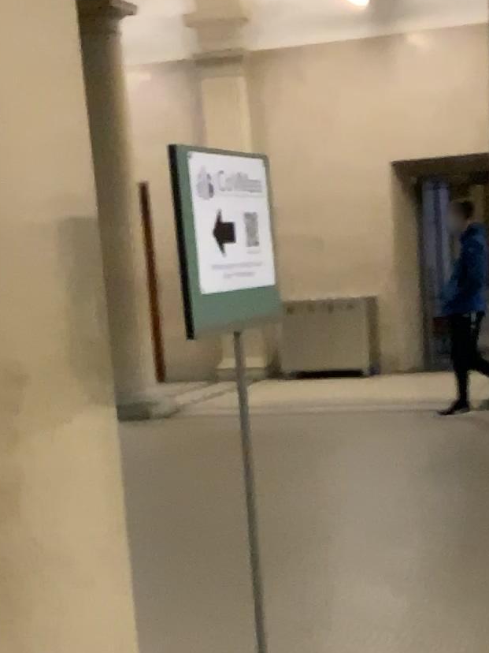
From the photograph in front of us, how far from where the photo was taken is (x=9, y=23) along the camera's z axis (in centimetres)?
274

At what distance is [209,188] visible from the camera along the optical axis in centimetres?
278

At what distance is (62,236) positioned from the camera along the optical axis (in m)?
2.81

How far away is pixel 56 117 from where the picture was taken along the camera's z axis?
2802mm
